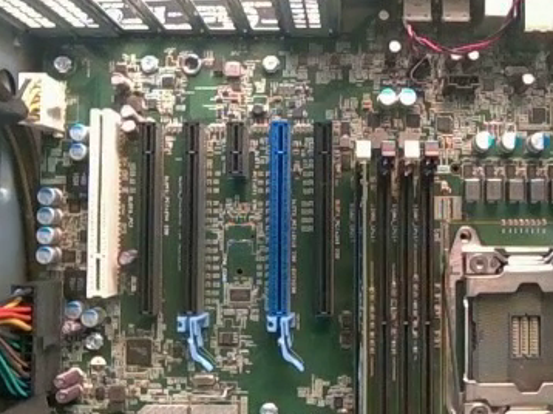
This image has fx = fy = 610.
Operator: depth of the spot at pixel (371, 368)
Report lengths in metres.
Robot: ~0.283 metres
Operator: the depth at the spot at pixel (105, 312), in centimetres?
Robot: ~30.1 centimetres
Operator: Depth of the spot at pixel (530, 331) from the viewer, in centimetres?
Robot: ~27.7 centimetres
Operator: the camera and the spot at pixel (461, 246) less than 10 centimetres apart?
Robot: No
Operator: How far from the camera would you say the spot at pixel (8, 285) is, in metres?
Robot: ~0.296 metres
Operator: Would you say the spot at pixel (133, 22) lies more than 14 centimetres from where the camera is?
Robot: Yes
